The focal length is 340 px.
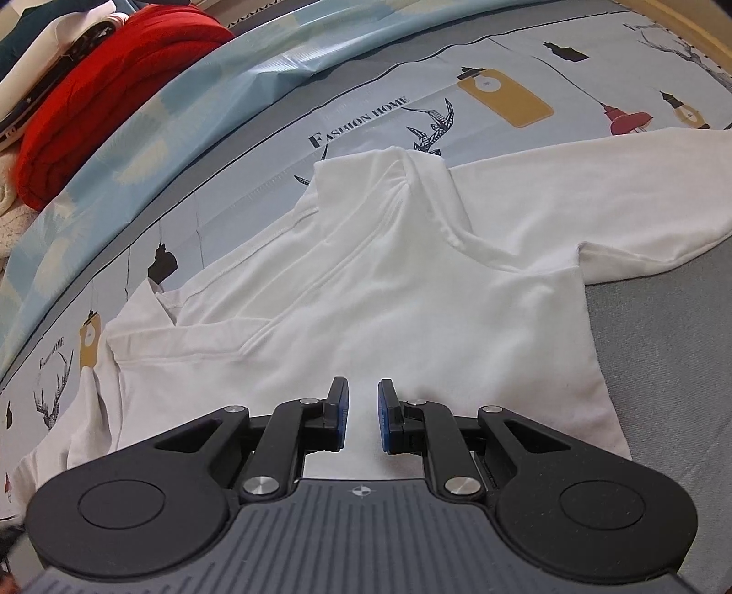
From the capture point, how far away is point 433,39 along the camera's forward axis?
394 mm

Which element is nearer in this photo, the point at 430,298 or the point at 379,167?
the point at 430,298

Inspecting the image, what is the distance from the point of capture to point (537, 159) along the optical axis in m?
0.265

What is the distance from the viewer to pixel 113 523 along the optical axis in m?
0.038

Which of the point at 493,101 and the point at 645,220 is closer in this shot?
the point at 645,220

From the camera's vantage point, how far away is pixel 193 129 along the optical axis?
44.3cm

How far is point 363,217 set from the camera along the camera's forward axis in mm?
294

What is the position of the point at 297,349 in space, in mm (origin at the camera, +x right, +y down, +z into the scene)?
(-51, 34, 265)

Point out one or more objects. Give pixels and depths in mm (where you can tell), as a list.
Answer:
- folded red garment [105,92]: 404 mm
- white shirt [366,292]: 266 mm
- grey bedcover [664,343]
- light blue pillow strip [159,118]: 488 mm
- printed sheet [503,72]: 324 mm

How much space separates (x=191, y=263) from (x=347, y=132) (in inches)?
9.10

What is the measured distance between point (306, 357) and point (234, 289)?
111 millimetres

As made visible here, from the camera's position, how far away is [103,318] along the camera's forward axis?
1.252 ft

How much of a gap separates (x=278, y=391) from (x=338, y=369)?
2.07 inches

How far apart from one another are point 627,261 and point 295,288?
275 mm

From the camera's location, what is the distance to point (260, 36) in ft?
1.539

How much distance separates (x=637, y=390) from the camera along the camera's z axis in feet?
0.571

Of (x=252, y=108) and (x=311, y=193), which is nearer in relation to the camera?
(x=311, y=193)

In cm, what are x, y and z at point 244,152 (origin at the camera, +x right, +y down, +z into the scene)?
(-15.8, -20.6, 40.6)
